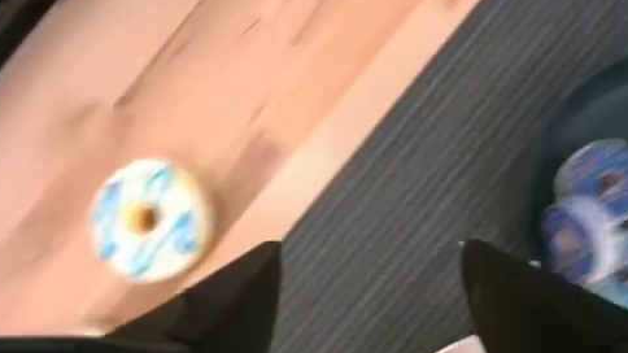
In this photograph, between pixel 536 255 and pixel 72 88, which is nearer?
pixel 536 255

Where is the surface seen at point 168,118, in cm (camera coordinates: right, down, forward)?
(-10.7, -4.2, 31.7)

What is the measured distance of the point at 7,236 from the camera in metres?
0.331

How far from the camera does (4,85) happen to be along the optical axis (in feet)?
1.126

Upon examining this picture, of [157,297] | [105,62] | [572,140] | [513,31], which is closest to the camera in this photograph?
[572,140]

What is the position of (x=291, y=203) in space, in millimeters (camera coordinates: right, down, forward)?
(-15, 19, 295)

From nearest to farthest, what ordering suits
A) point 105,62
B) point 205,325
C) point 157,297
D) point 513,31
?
1. point 205,325
2. point 513,31
3. point 157,297
4. point 105,62

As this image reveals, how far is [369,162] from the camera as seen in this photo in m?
0.288

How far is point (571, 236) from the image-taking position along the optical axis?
0.230 metres

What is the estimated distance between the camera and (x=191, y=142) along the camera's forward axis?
31.2 cm

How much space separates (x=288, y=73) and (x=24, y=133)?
8.39 inches

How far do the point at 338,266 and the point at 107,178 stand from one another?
0.605 ft

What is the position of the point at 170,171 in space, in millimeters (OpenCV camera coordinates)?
(-94, -3, 283)

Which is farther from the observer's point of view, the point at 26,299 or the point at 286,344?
the point at 26,299

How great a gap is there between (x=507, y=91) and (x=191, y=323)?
0.271m

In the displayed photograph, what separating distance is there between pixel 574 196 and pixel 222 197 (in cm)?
22.9

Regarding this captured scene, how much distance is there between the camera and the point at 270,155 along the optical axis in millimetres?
301

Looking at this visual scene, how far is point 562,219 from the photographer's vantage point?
9.21 inches

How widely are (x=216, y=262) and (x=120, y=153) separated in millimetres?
110

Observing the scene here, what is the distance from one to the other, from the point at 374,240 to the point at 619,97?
0.588 feet

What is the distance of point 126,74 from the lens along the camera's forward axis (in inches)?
12.84

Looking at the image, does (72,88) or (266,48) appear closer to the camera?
(266,48)

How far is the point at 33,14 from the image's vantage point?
338 millimetres
